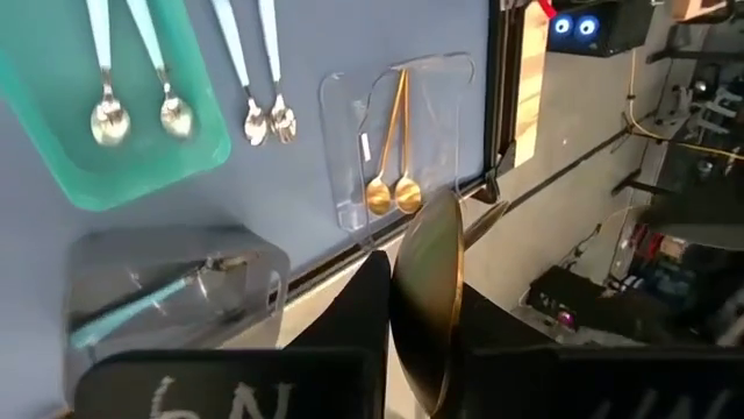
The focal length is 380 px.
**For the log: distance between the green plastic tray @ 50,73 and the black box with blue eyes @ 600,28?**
I get 206.7 centimeters.

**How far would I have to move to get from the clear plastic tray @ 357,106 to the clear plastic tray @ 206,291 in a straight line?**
That's roughly 29.2 centimeters.

